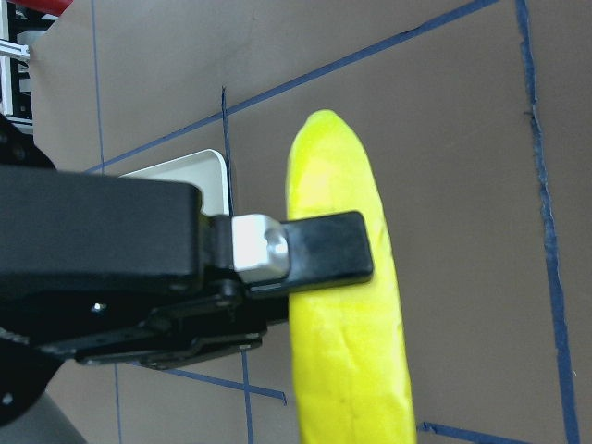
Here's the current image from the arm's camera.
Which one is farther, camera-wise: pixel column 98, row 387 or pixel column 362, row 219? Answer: pixel column 98, row 387
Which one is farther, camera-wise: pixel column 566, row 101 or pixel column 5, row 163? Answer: pixel column 566, row 101
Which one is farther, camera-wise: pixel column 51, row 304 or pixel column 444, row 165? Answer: pixel column 444, row 165
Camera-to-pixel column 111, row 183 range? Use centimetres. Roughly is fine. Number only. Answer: 9
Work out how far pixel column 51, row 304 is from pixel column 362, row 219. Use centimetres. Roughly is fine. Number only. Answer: 8
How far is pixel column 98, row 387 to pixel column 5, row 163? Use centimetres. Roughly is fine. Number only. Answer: 93
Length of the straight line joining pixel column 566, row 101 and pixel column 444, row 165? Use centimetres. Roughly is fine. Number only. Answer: 11
